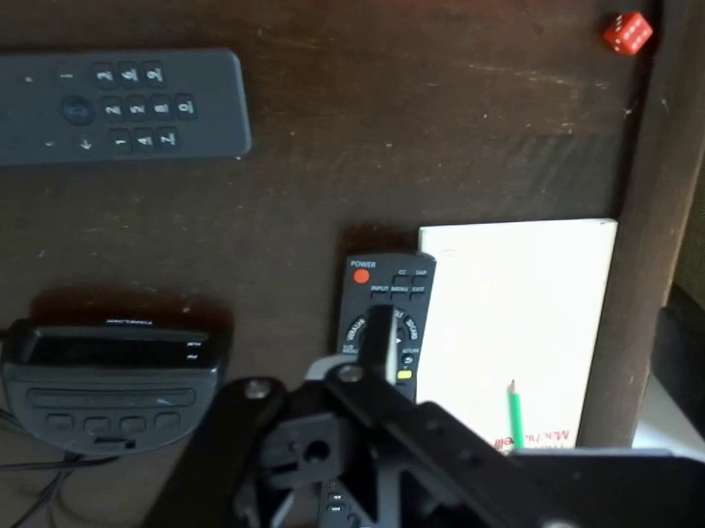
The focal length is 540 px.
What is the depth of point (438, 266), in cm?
31.5
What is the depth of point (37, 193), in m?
0.251
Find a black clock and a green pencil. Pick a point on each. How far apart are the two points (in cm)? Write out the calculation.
Black clock: pixel (115, 381), depth ≈ 25.2 cm
Green pencil: pixel (515, 417), depth ≈ 36.9 cm
Offset across the image ≈ 21.3 cm
Depth offset = 36.9 − 25.2 = 11.7 cm
Straight-line distance = √(offset across the image² + depth offset²) = √(21.3² + 11.7²) = 24.3 cm
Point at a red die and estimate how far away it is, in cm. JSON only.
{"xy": [629, 33], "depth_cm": 27.5}
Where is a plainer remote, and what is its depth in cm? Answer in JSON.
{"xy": [169, 110], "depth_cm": 22.6}
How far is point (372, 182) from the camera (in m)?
0.288
